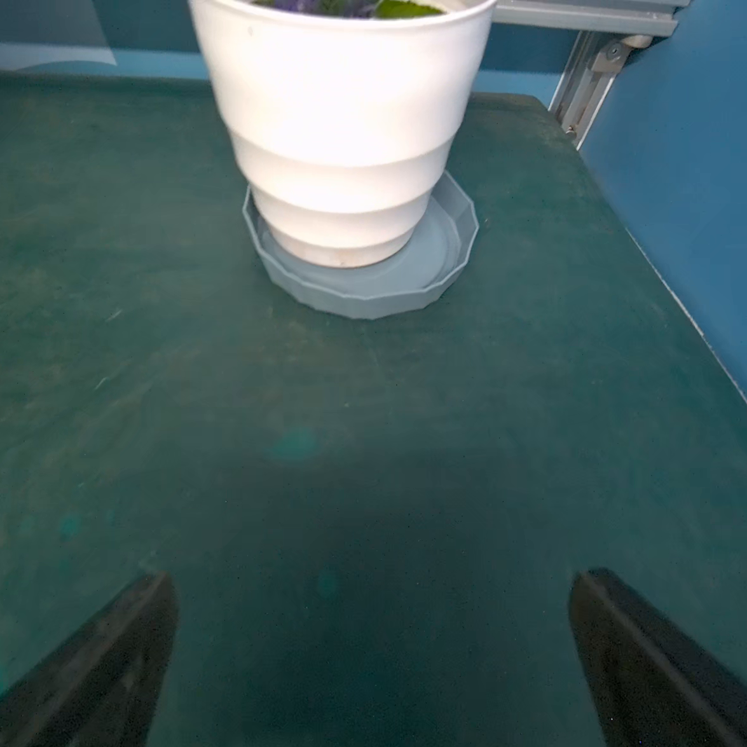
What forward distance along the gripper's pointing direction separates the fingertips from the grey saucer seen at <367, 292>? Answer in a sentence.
In the pointing direction, the distance still to close between the jaws and the grey saucer seen at <367, 292> is 6.6 inches.
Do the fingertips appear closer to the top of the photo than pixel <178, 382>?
No.
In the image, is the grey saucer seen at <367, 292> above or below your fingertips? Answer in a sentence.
In the image, the grey saucer seen at <367, 292> is above the fingertips.
